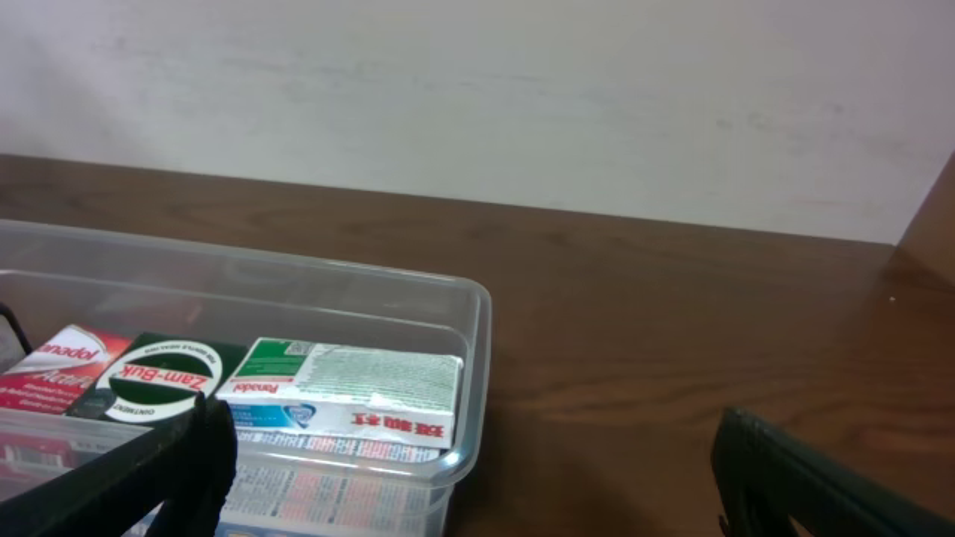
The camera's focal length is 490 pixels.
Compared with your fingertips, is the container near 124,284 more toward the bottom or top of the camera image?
Top.
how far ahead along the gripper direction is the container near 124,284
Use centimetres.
Approximately 18.8 centimetres.
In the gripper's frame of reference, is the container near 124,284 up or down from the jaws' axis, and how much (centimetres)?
6.0 centimetres down.
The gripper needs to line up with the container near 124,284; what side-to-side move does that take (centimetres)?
21.4 centimetres to the left.
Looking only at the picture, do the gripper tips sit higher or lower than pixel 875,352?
Lower.
